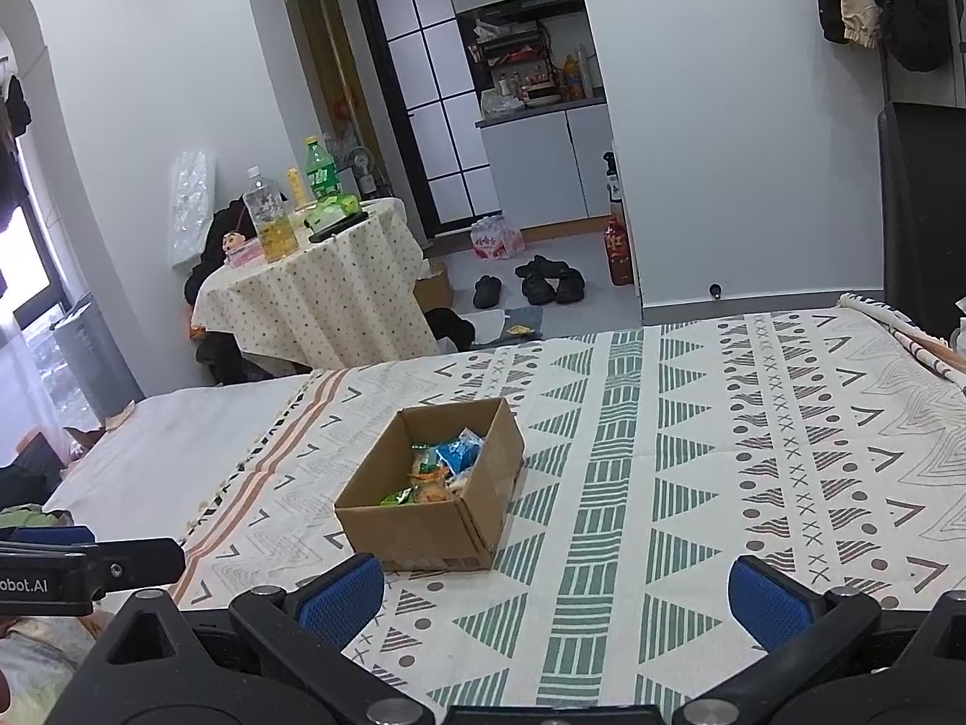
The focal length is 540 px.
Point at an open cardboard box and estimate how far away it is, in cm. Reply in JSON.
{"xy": [417, 530], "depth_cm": 50.9}
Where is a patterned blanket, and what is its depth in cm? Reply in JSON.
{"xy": [756, 458], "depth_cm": 58.9}
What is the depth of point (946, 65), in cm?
81.9
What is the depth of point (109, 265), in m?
1.308
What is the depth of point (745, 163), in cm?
149.0
